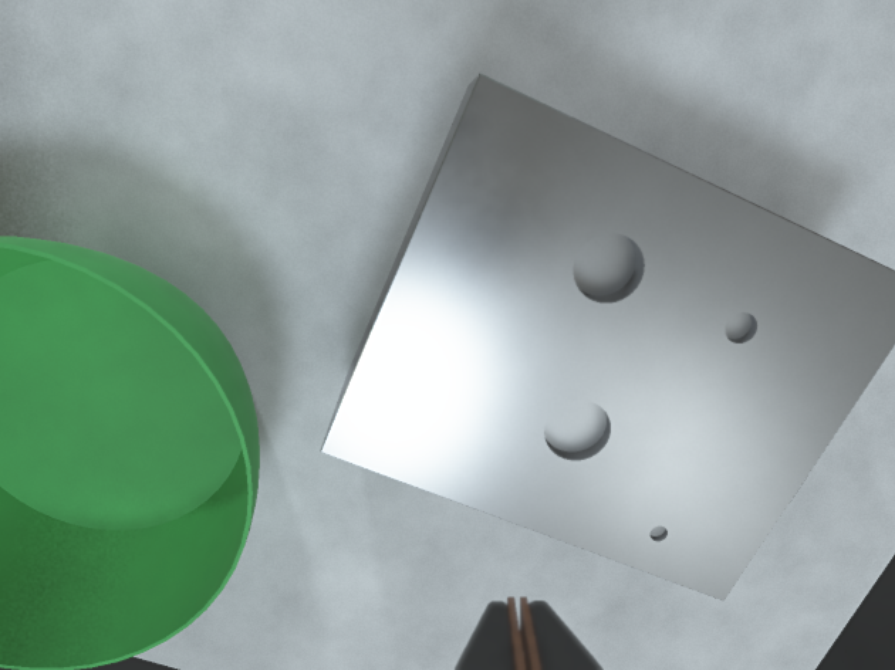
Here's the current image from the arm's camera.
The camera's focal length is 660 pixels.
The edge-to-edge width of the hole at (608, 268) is 1 inch.
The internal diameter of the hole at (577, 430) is 1 inch.
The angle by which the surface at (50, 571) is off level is 71 degrees.
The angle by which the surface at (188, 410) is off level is 0 degrees.
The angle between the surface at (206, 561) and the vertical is 15 degrees.
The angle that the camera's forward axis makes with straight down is 18 degrees.
